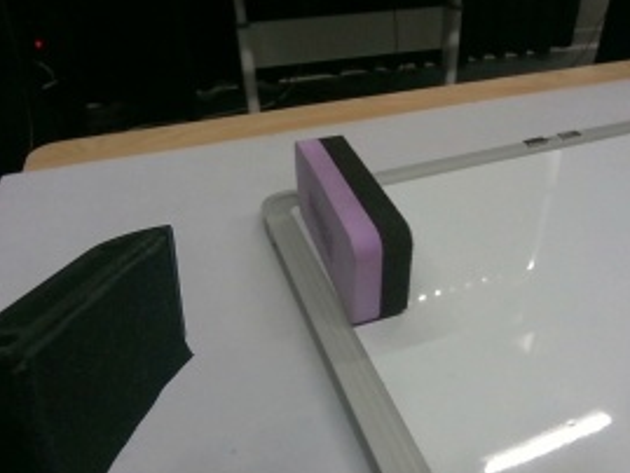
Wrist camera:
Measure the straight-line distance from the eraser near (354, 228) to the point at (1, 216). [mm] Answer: 261 mm
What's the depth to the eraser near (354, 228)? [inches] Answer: 8.6 in
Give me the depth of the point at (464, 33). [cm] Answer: 233.3 cm
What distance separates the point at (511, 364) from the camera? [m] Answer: 0.217 m
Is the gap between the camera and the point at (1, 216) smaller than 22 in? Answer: yep
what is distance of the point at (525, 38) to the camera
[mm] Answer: 2423 mm
